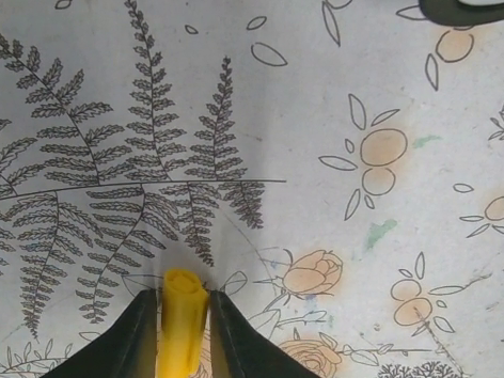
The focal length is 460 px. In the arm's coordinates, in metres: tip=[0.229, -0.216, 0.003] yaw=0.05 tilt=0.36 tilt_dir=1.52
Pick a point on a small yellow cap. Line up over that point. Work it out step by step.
Small yellow cap: at (184, 333)
Where the gripper would land: (185, 299)
Error right in the picture ≈ 0.000 m
Error up in the picture ≈ -0.008 m
Picture right, in the arm's axes = (cos(yaw), sin(yaw)) = (cos(0.05), sin(0.05)) = (0.999, 0.050)
Picture up, in the arm's axes = (-sin(yaw), cos(yaw)) = (-0.050, 0.999)
Move = error right · picture right + error up · picture up = 0.000 · (0.999, 0.050) + (-0.008) · (-0.050, 0.999) = (0.000, -0.008) m
New position = tip + move = (0.229, -0.216) + (0.000, -0.008) = (0.229, -0.224) m
Length of the move = √(0.000² + (-0.008)²) = 0.008 m
Lined up to begin with (within 0.02 m)? 0.008 < 0.02, so yes
